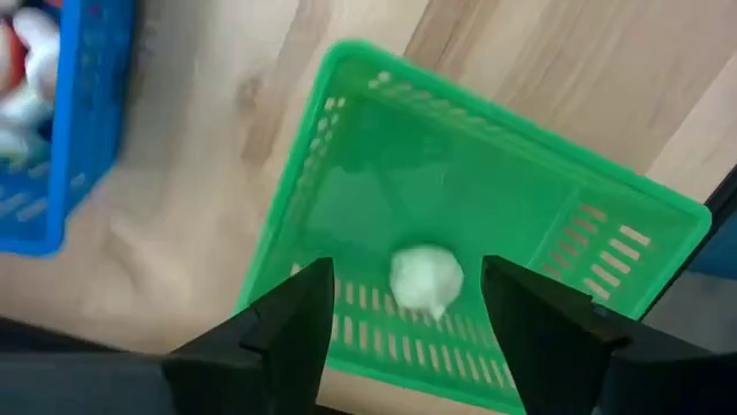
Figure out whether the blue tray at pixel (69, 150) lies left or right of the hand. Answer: left
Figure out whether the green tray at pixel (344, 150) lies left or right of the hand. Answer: left
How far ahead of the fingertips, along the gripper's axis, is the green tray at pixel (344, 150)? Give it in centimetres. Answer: roughly 7.3 cm
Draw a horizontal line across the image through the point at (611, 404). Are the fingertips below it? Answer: no
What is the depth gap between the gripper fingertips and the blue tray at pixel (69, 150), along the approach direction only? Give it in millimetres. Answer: roughly 11 mm
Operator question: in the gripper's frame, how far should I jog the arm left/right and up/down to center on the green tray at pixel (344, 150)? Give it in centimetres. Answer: 2.2 cm left; 2.3 cm up
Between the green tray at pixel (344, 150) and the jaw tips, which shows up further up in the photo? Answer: the green tray at pixel (344, 150)
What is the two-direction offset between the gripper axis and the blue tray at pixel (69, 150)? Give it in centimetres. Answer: 9.8 cm left; 3.5 cm up
